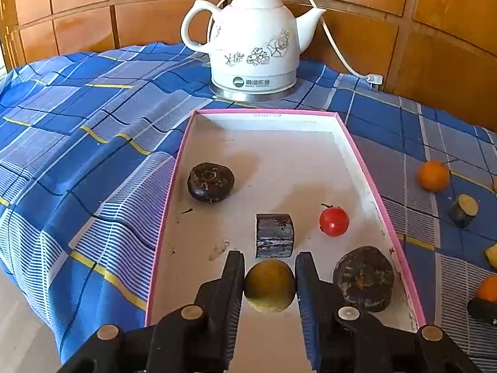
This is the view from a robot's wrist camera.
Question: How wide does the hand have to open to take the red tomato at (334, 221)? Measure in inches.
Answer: The red tomato at (334, 221): about 1.1 inches.

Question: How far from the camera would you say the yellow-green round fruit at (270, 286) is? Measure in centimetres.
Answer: 10.2 centimetres.

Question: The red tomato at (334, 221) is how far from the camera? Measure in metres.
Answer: Somewhere near 0.231 metres.

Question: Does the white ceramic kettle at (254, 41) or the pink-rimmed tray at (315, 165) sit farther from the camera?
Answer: The white ceramic kettle sits farther back.

